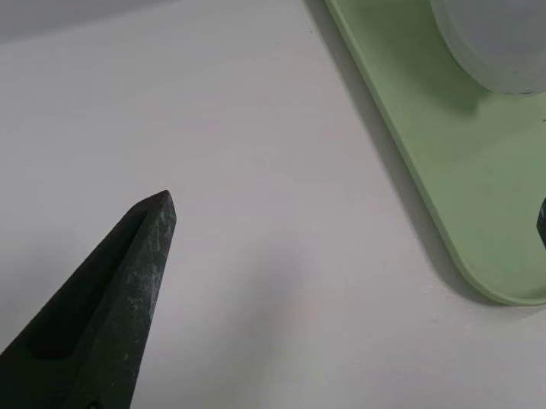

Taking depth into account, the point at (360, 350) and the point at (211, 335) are 66mm apart.
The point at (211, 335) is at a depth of 215mm.
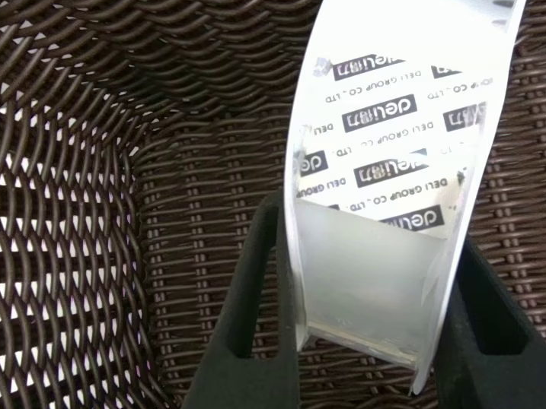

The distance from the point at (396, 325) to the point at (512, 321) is 22mm.
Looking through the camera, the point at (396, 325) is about 94mm away.
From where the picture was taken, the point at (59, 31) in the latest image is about 173mm away.
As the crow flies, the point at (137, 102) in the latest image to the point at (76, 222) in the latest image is 56mm.
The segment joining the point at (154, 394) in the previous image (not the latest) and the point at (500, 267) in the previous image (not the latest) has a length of 167mm.
